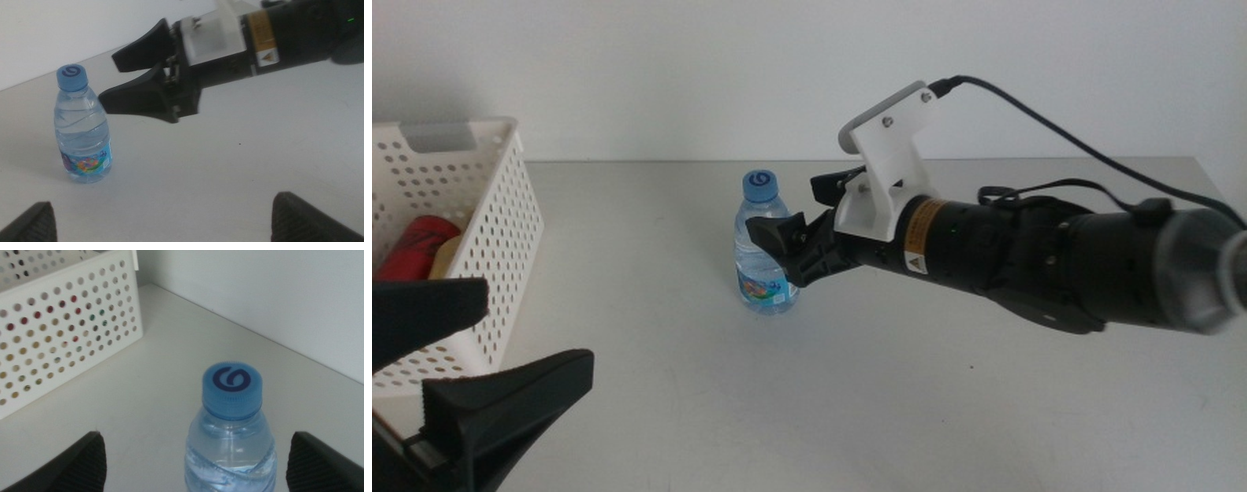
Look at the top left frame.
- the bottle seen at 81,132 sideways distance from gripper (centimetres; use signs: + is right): -9.1
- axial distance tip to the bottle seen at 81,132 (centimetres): 28.9
